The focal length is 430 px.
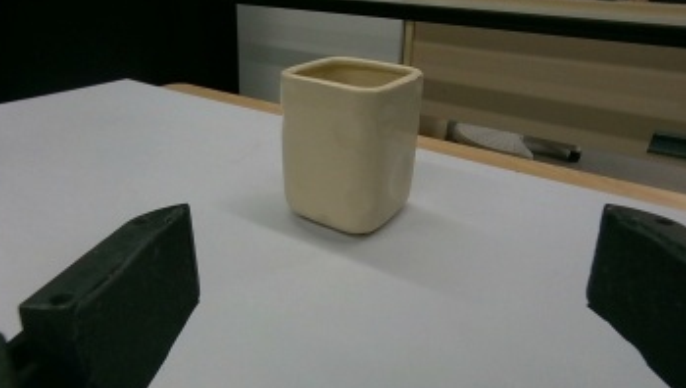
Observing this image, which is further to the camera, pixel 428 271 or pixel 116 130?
pixel 116 130

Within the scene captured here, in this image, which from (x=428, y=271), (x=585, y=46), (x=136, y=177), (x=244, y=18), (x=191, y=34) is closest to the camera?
(x=428, y=271)

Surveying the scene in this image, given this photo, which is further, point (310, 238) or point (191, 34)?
point (191, 34)

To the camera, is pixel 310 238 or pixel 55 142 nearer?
pixel 310 238

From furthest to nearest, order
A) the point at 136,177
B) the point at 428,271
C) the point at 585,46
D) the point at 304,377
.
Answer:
the point at 585,46 > the point at 136,177 > the point at 428,271 > the point at 304,377

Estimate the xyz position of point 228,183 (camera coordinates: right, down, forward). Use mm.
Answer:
(-100, -9, 374)

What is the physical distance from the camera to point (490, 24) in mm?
1042

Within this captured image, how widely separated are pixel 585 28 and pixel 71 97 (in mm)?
1022

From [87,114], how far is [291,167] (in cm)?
36.4

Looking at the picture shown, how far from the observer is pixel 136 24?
4.745 ft

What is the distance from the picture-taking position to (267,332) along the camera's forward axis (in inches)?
8.80

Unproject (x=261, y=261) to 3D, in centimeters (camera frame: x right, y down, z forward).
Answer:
(-5.2, 4.4, 27.7)

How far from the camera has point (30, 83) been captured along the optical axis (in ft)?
4.025

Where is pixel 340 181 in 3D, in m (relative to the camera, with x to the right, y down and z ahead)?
(-0.002, -0.008, 0.282)

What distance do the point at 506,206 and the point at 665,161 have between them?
121.7 cm

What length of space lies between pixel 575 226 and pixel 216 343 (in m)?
0.272

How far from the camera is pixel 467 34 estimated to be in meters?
1.369

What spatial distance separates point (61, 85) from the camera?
1304mm

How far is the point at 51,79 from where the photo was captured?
1270 mm

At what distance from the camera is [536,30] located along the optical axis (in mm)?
996

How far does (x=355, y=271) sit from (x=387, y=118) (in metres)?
0.098

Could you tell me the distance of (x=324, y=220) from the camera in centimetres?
30.7

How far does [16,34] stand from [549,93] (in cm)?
154.7
